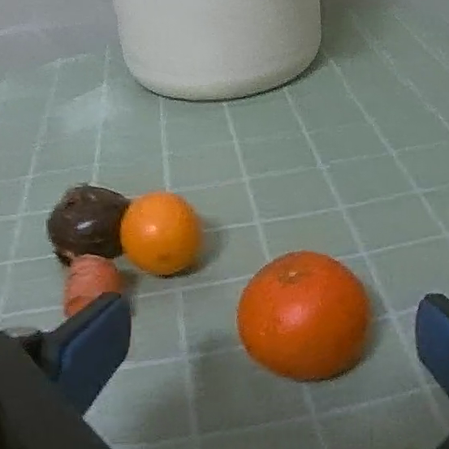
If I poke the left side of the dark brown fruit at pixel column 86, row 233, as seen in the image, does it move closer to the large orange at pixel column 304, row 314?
yes
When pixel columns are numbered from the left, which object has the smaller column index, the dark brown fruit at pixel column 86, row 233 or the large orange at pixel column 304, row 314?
the dark brown fruit
